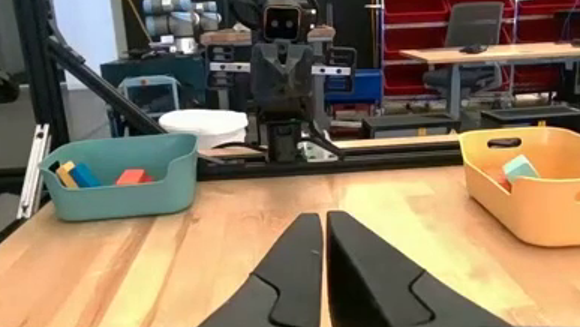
**Question:** Which is nearer to the camera, would you say: the spot at pixel x=313, y=54 or the spot at pixel x=12, y=168?
**Answer:** spot at pixel x=313, y=54

**Question:** Which is nearer to the camera, would you say: the spot at pixel x=285, y=143 or the spot at pixel x=495, y=281?
**Answer:** spot at pixel x=495, y=281

**Question:** Which is nearer to the camera, would you say: the spot at pixel x=312, y=132 or the spot at pixel x=114, y=8?
**Answer:** spot at pixel x=312, y=132

**Question:** How far would I have to move to get from the spot at pixel x=495, y=281 to the spot at pixel x=312, y=132 in a straight line, in meters? Round it. Just the number.
**Answer:** 0.40

**Question:** So how far away from us is the spot at pixel x=312, y=66 in this picture, in meters? Round it. Just the number.
**Answer:** 0.59

**Question:** How far from the spot at pixel x=312, y=66 is the spot at pixel x=114, y=8, in meters? Round it. Just the number.
**Answer:** 4.46

